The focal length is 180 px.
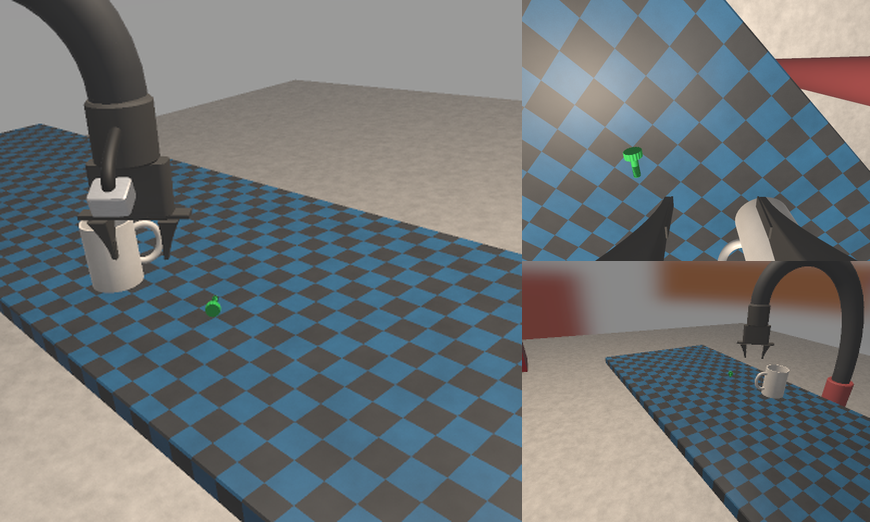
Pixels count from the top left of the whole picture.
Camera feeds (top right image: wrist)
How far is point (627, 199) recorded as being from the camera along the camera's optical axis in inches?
8.86

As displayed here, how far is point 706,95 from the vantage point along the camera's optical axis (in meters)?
0.18

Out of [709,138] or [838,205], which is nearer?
[709,138]

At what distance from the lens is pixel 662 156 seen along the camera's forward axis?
0.673ft

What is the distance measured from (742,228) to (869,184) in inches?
6.79

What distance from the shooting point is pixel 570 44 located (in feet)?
0.53

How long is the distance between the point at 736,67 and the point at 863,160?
1.50 m

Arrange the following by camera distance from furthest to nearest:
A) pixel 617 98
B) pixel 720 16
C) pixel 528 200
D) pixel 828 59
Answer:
pixel 828 59
pixel 528 200
pixel 617 98
pixel 720 16

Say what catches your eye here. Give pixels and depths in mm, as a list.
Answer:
- mug [753,232]: 197 mm
- bolt [633,157]: 184 mm

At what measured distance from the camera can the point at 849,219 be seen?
25.0 cm

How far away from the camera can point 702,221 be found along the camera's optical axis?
242 mm

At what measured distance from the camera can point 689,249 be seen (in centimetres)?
26.1

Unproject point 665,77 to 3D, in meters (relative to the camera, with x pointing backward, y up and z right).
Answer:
(-0.174, 0.052, -0.029)

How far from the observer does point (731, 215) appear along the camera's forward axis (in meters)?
0.24

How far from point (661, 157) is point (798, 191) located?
177 millimetres

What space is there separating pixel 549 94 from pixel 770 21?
1.00m

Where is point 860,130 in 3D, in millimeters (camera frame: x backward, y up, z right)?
(-1114, -2, 1014)

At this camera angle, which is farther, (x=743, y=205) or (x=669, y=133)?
(x=743, y=205)
